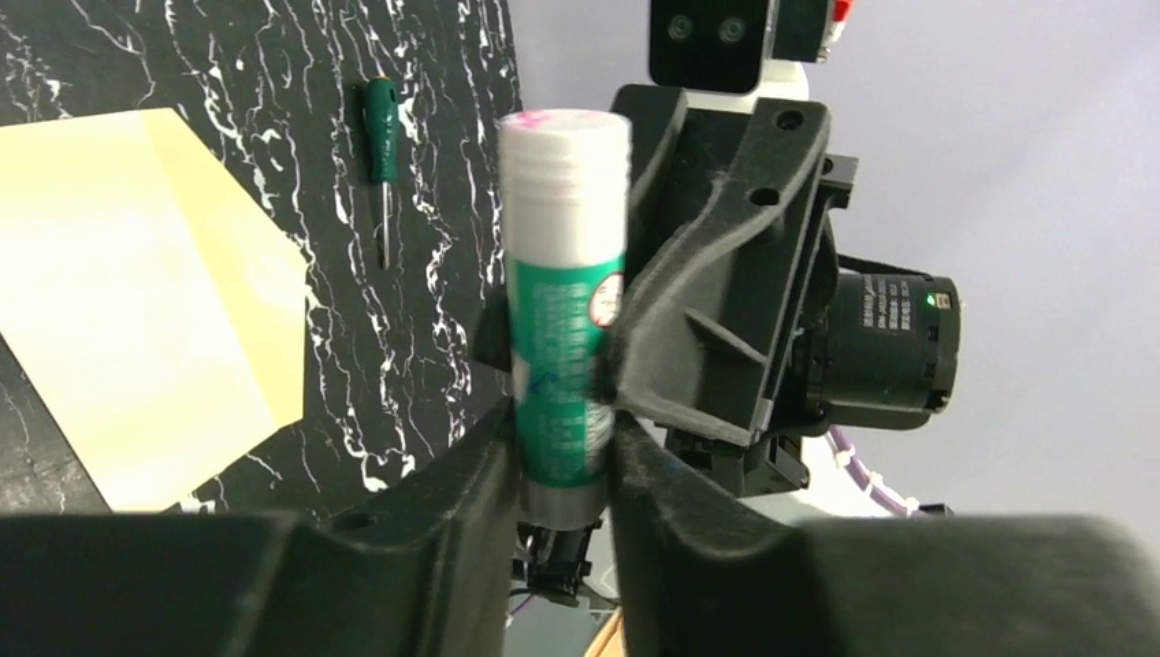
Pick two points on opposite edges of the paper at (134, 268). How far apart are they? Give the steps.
True size ≈ 22.0 cm
Endpoints: (44, 124), (248, 450)
Size in pixels = √((248 - 44)² + (450 - 124)²) = 385 px
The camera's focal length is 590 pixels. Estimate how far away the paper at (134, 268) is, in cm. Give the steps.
Distance from the camera = focal length × true size / size in pixels = 590 × 22.0 / 385 = 33.7 cm
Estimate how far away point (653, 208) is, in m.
0.177
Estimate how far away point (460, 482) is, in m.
0.089
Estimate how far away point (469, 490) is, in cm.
8.6
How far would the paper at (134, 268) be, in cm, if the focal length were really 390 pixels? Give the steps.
Distance from the camera = focal length × true size / size in pixels = 390 × 22.0 / 385 = 22.3 cm
